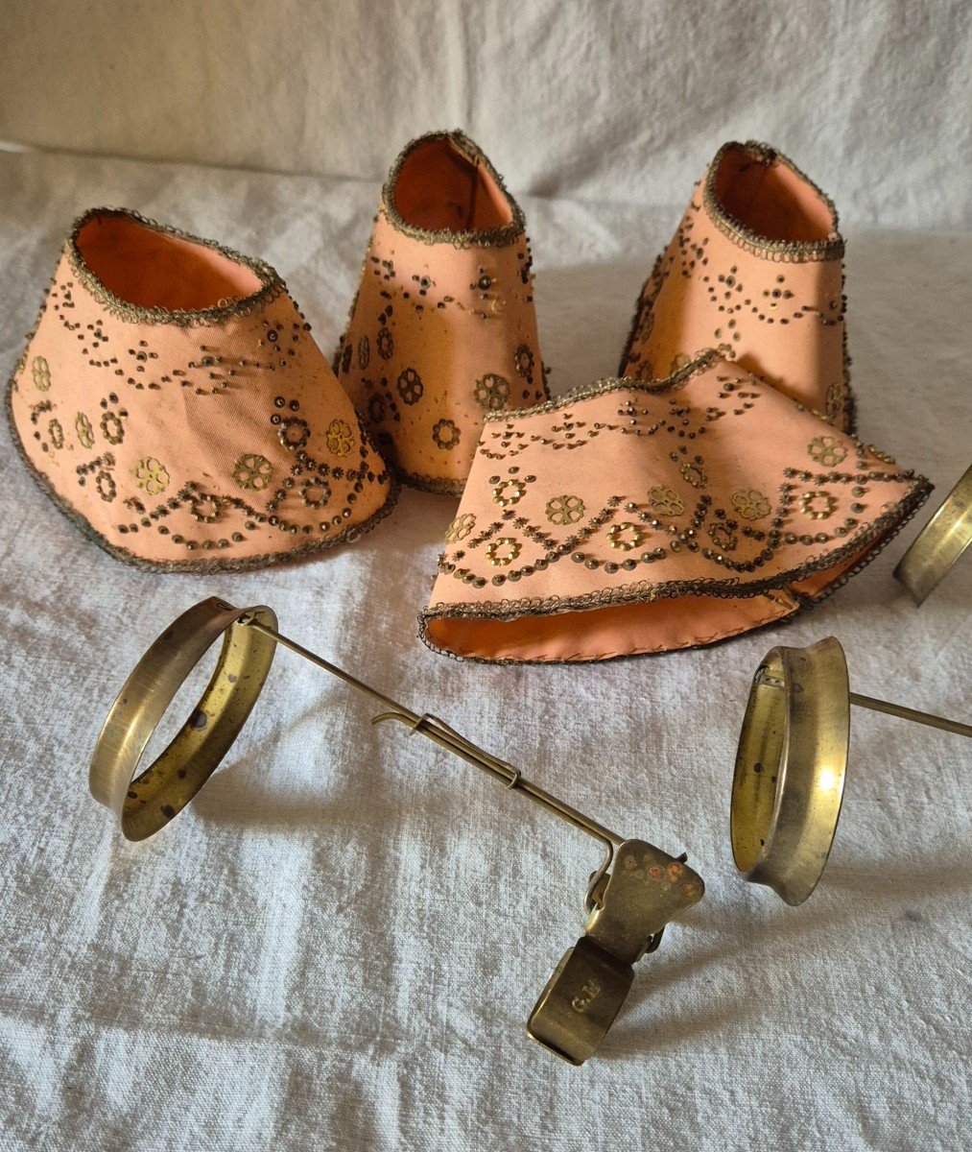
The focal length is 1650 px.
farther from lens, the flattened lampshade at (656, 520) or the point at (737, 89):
point at (737, 89)
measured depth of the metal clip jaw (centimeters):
35.3
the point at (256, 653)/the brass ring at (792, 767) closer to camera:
brass ring at (792, 767)
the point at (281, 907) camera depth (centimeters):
37.2
